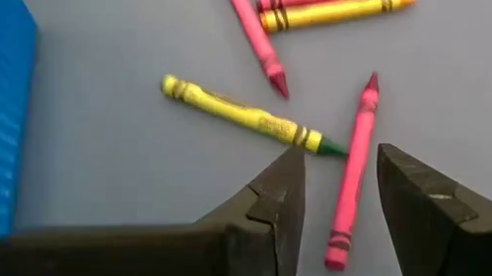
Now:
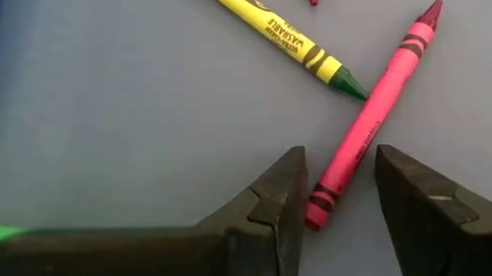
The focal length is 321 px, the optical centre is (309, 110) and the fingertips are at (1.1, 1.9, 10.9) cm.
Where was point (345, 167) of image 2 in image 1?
[350, 209]
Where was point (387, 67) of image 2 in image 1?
[355, 126]
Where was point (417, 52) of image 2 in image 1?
[373, 111]
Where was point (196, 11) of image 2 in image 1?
[197, 125]
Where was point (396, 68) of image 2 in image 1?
[362, 125]
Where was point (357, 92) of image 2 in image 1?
[339, 151]
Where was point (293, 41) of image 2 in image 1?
[281, 128]
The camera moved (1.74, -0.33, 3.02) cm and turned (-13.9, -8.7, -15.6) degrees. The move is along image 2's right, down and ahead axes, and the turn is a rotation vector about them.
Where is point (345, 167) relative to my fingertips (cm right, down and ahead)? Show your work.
Match in image 1: (350, 209)
Lens distortion: small
With the camera's turn undone = (350, 209) rotated by (13.9, 8.7, 15.6) degrees = (380, 144)
Disparity in x = 380 - 345 = 35 px
Pixels from centre = 380 - 309 = 71 px
Depth = (focal length × move right - pixels from centre × move ahead) / disparity = (321 × 1.74 - 71 × 3.02) / 35 = (558.54 - 214.42) / 35 = 344.12 / 35 = 9.8 cm
Right of the camera = (x - centre x) × depth / focal length = (345 - 309) × 9.8 / 321 = 1.1 cm
Down from the camera = (y - centre y) × depth / focal length = (167 - 110) × 9.8 / 321 = 1.7 cm
From the fingertips = (right, down, depth) - fingertips = (1.1, 1.7, 9.8) - (1.1, 1.9, 10.9) = (0.0, -0.2, -1.1) cm
Between the fingers? yes
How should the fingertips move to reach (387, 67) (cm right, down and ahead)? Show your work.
Match in image 1: (355, 126)
Lens distortion: small
With the camera's turn undone = (355, 126) rotated by (13.9, 8.7, 15.6) degrees = (411, 67)
Disparity in x = 411 - 387 = 24 px
Pixels from centre = 411 - 309 = 102 px
Depth = (focal length × move right - pixels from centre × move ahead) / disparity = (321 × 1.74 - 102 × 3.02) / 24 = (558.54 - 308.04) / 24 = 250.5 / 24 = 10.4 cm
Right of the camera = (x - centre x) × depth / focal length = (387 - 309) × 10.4 / 321 = 2.5 cm
Down from the camera = (y - centre y) × depth / focal length = (67 - 110) × 10.4 / 321 = -1.4 cm
From the fingertips = (right, down, depth) - fingertips = (2.5, -1.4, 10.4) - (1.1, 1.9, 10.9) = (1.4, -3.3, -0.5) cm
Between the fingers? no
